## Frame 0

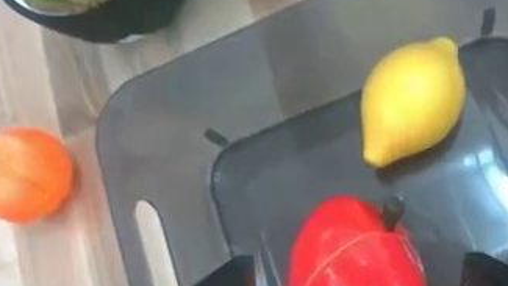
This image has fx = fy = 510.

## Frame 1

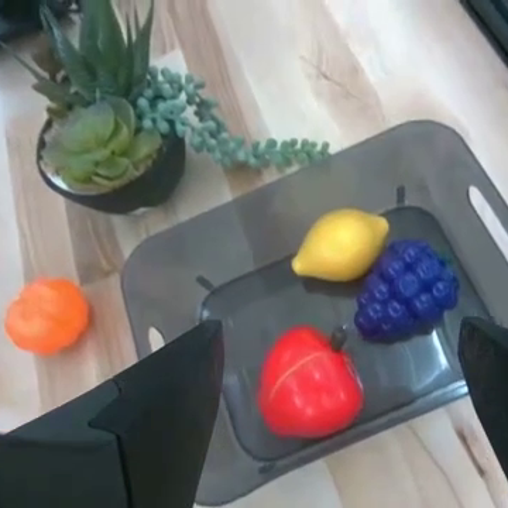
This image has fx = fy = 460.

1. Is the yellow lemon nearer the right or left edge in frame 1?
right
